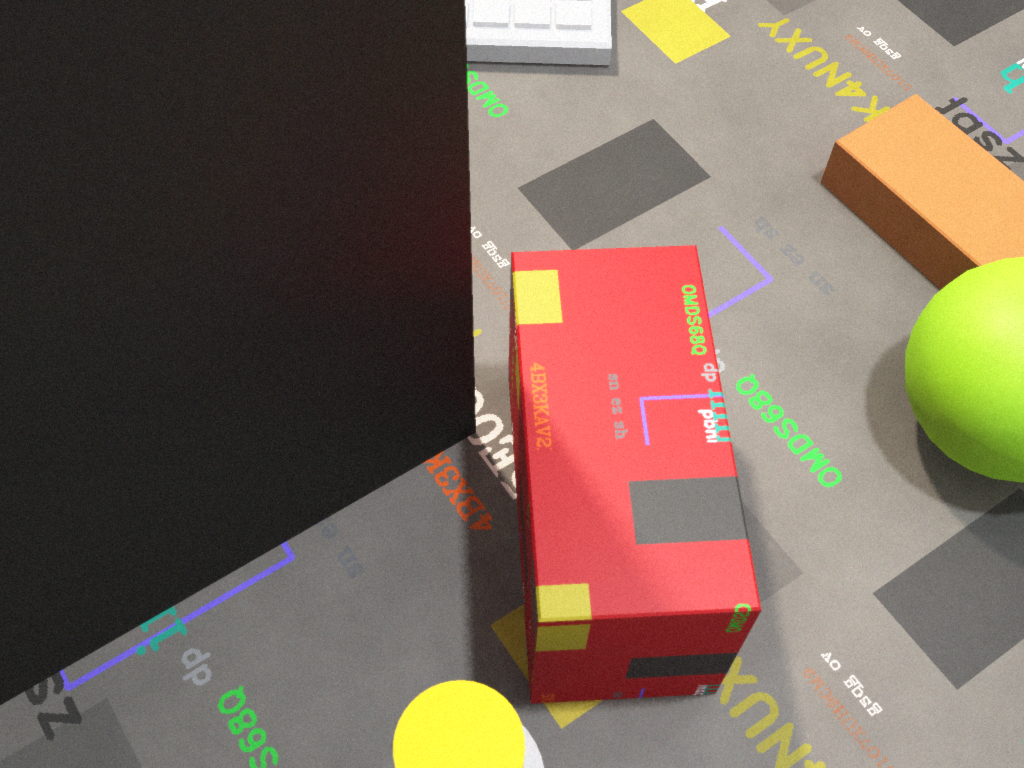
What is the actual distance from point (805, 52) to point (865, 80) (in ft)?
0.102

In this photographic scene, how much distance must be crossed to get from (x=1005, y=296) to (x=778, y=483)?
0.102 metres

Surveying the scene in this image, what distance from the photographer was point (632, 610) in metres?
0.323

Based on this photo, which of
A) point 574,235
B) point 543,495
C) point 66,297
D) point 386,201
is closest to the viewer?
point 66,297

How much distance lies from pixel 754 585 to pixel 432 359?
0.126 meters

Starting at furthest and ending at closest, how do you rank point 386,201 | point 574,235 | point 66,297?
point 574,235
point 386,201
point 66,297

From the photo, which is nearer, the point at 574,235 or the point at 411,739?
the point at 411,739

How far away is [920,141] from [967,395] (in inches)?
5.62

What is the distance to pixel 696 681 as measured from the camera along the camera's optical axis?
14.87 inches

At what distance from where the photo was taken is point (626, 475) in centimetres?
34.5

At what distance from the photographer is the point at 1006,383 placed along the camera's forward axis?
383 millimetres

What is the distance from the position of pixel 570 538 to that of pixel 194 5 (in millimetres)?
177

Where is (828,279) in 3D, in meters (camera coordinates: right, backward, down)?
(0.130, -0.482, -0.043)

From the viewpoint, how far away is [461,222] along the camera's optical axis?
334mm

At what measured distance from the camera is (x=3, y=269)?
248 millimetres

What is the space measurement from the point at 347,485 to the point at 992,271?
236 millimetres

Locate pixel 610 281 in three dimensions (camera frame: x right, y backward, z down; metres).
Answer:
(0.032, -0.382, -0.033)

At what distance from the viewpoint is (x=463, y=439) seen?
441 mm

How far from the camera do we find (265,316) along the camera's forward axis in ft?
1.028

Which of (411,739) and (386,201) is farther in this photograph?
(386,201)

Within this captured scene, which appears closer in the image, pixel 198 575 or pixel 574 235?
pixel 198 575

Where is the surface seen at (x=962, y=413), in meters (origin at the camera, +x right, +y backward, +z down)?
(0.152, -0.395, 0.010)

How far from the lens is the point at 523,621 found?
0.404m
